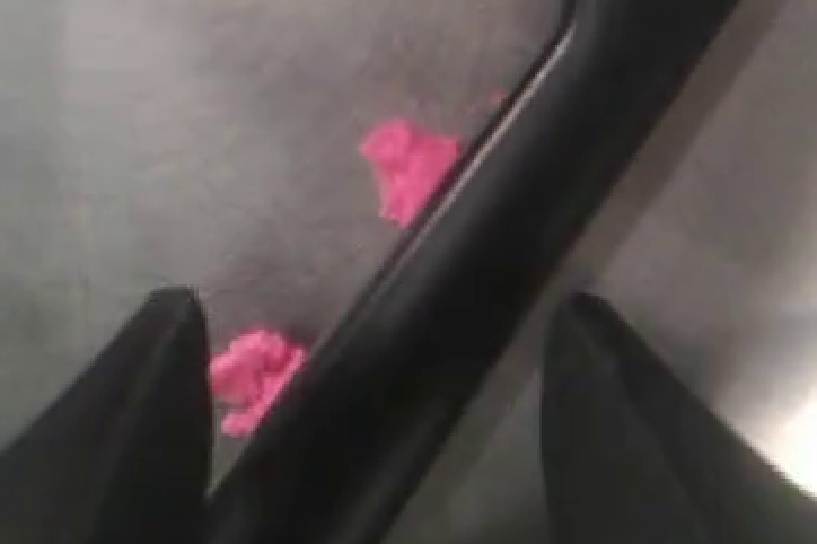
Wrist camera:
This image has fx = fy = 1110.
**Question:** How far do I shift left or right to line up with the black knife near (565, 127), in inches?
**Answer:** right by 0.8

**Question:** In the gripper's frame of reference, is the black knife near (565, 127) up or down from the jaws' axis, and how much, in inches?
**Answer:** up by 1.2

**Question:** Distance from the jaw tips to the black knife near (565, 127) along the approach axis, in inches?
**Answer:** 0.6

